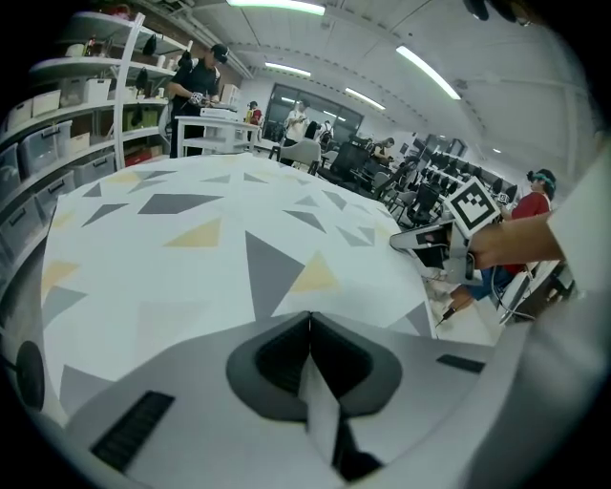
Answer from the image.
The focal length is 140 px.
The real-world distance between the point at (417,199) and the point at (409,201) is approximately 0.25 m.
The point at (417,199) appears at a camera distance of 2.42 m.
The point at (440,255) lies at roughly 0.21 m from the camera.
